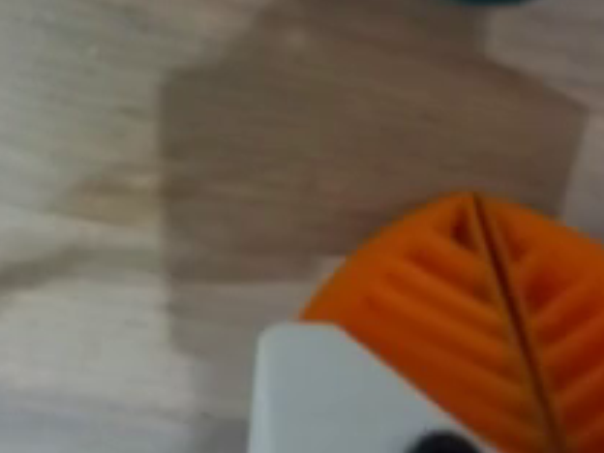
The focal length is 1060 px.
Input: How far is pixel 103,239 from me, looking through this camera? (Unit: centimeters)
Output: 17 cm
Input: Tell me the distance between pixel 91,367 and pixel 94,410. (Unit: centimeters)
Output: 1 cm
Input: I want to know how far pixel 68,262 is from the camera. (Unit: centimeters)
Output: 17 cm
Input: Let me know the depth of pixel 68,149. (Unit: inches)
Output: 6 in
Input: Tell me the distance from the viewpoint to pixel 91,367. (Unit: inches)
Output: 7 in
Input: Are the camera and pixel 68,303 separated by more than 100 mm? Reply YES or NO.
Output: YES
